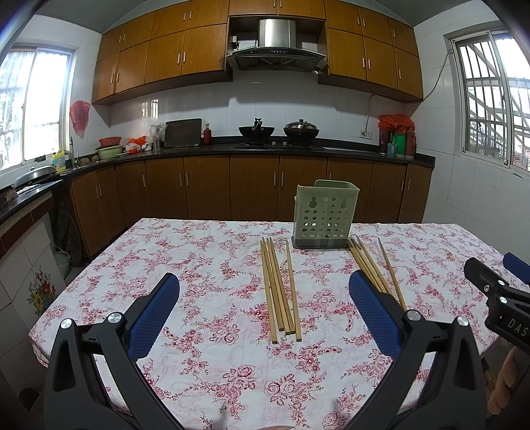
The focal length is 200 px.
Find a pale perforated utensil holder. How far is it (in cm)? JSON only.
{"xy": [324, 208], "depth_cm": 41.7}
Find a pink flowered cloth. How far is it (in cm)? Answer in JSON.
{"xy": [214, 366], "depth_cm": 18.8}
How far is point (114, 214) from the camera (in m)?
1.58
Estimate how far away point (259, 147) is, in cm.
162.1
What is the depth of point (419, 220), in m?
1.72
